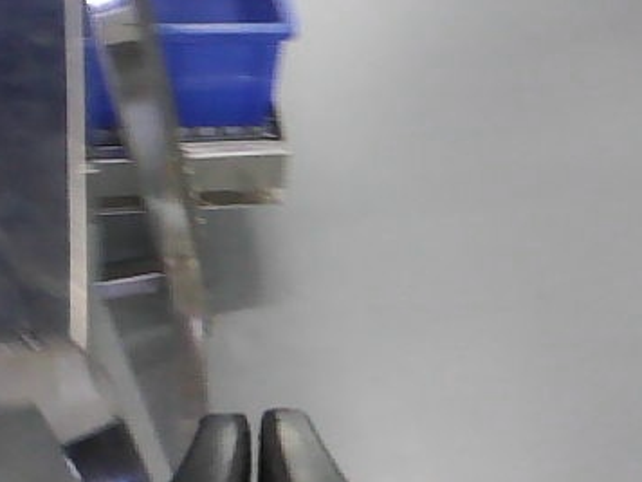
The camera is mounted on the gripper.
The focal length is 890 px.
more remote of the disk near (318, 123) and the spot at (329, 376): No disk visible
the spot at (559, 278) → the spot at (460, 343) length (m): 0.2
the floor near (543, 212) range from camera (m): 1.4
